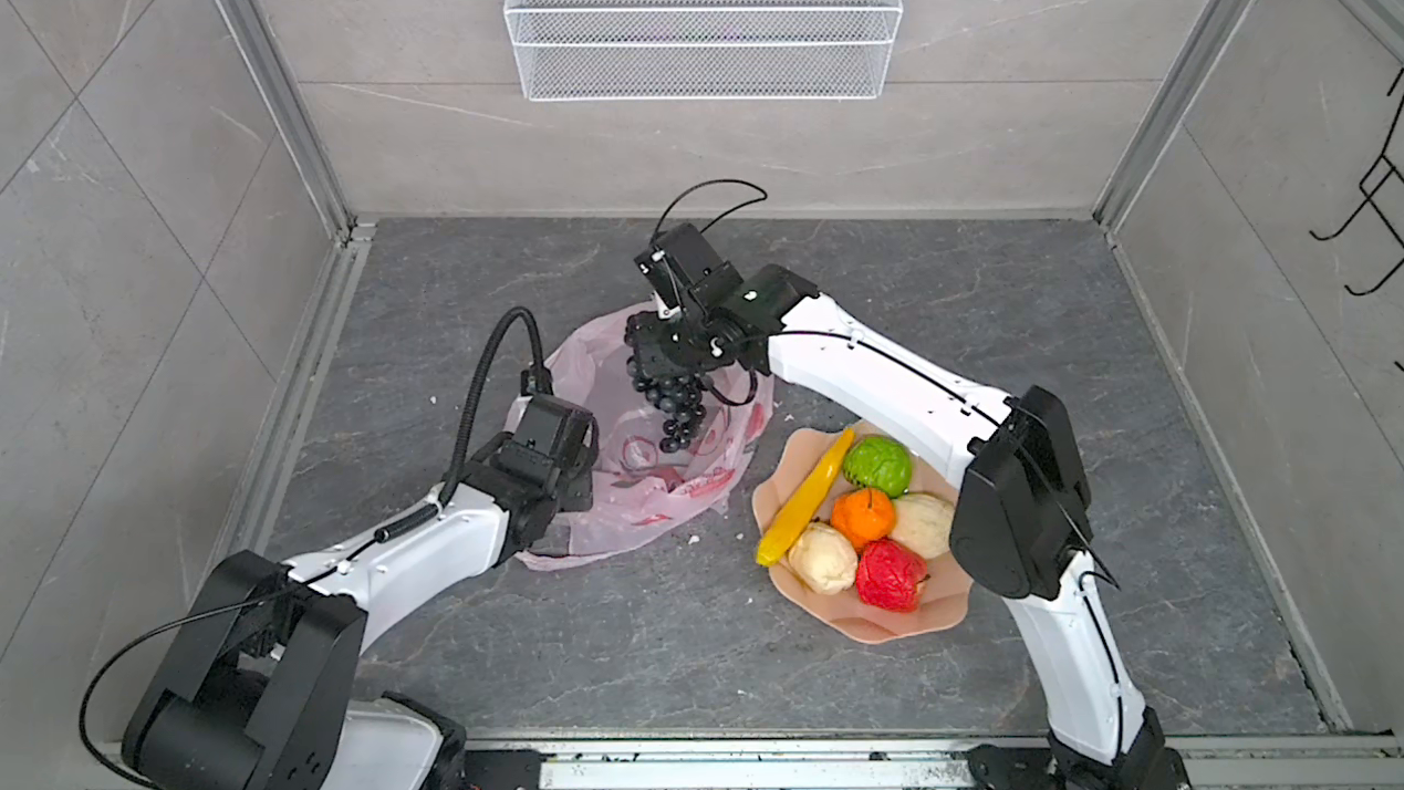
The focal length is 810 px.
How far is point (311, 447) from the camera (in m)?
0.988
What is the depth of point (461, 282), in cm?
116.1
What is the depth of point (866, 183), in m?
1.222
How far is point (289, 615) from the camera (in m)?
0.471
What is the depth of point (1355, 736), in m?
0.829
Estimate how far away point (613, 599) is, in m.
0.869
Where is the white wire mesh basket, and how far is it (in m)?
(625, 4), 0.938 m
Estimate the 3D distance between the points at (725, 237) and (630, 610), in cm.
56.2
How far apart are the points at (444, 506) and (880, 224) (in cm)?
84.0
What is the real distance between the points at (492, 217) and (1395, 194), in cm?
108.4
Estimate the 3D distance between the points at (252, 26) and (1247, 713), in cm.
133.2
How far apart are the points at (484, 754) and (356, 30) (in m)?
0.844
